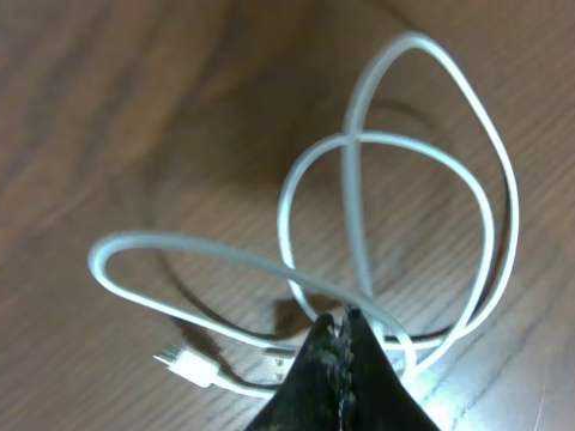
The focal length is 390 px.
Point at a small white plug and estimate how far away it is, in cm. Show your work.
Location: (188, 364)
Edges: (163, 350), (215, 377)
Size in pixels = √((215 − 163)² + (377 − 350)²) = 59 px
Physical size ≈ 2.4 cm
Depth = focal length × physical size ÷ size in pixels = 390 × 2.4 ÷ 59 = 15.9 cm
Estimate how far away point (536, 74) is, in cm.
15.1
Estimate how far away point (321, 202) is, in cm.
15.5
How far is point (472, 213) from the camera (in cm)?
15.6
